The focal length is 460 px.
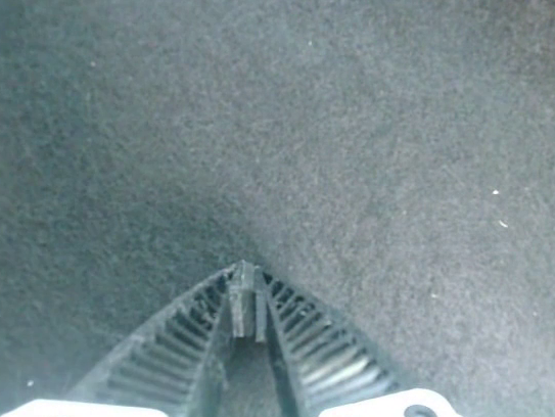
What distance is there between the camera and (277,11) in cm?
14.2

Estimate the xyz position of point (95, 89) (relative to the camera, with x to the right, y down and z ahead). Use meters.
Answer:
(-0.054, -0.035, 0.139)

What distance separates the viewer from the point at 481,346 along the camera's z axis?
138mm

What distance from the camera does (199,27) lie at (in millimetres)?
140

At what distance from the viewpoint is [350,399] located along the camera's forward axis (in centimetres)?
8.8

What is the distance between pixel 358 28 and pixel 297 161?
1.82 inches

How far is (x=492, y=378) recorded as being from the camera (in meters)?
0.138

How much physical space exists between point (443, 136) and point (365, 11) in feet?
0.151

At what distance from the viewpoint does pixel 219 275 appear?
0.417 ft

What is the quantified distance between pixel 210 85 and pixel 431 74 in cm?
6.9

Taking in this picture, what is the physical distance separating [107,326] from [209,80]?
0.077 m

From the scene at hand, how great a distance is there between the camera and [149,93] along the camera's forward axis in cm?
14.0

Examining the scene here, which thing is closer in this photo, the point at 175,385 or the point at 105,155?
the point at 175,385

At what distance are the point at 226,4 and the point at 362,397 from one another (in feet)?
0.380

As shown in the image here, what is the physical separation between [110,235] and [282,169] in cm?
5.3

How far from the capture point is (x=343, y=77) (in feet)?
0.466

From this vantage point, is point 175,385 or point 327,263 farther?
point 327,263

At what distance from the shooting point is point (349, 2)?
14.3 cm

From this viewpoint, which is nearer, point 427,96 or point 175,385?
point 175,385

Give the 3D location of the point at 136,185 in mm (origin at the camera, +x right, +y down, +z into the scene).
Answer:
(-41, -7, 137)

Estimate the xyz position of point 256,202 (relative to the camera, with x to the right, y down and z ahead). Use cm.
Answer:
(-0.6, -0.2, 13.8)
